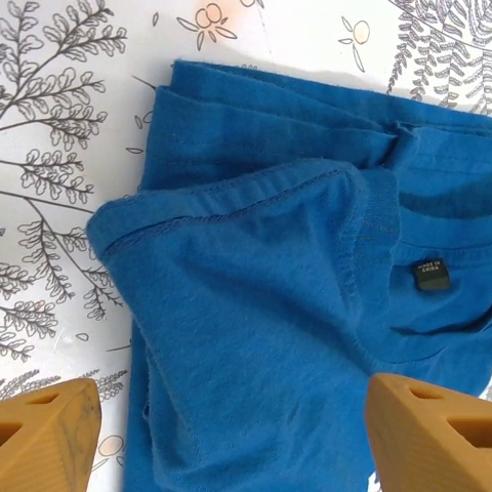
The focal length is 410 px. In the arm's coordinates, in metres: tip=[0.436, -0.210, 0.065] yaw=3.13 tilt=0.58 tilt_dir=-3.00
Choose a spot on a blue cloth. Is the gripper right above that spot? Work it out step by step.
Blue cloth: pixel (259, 309)
Going straight down, the gripper lands at: (190, 351)
Error right in the image ≈ 0.024 m
Error up in the image ≈ 0.005 m
Image right, in the arm's axes = (cos(yaw), sin(yaw)) = (cos(3.13), sin(3.13)) = (-1.000, 0.012)
Image up, in the arm's axes = (-sin(yaw), cos(yaw)) = (-0.012, -1.000)
Move = error right · image right + error up · image up = 0.024 · (-1.000, 0.012) + 0.005 · (-0.012, -1.000) = (-0.024, -0.005) m
New position = tip + move = (0.436, -0.210) + (-0.024, -0.005) = (0.412, -0.215) m
Distance to move = √((-0.024)² + (-0.005)²) = 0.025 m
Lined up (within 0.02 m)? 0.025 ≥ 0.02, so no
